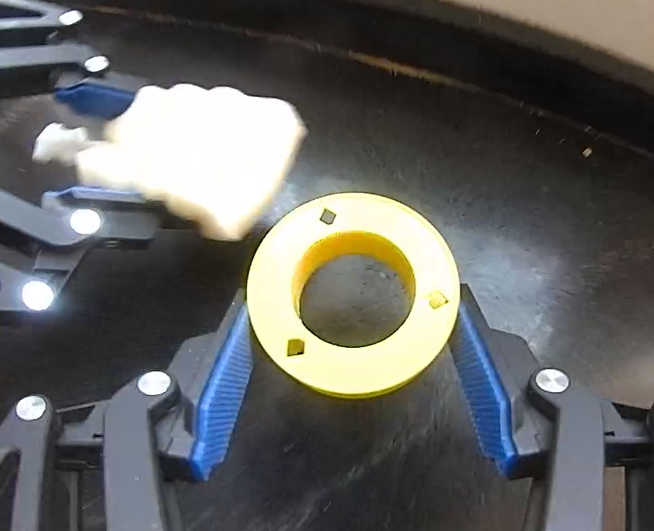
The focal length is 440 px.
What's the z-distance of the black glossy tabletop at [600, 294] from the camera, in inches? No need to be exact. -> Close to 6 inches.
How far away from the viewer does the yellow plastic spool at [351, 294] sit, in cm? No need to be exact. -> Estimated at 17 centimeters.
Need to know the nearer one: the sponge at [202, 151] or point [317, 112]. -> It looks like the sponge at [202, 151] is nearer.
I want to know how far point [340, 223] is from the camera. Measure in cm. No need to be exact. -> Estimated at 12 centimeters.
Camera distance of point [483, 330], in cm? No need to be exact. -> Somewhere near 10 centimeters.
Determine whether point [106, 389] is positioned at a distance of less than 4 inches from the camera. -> No
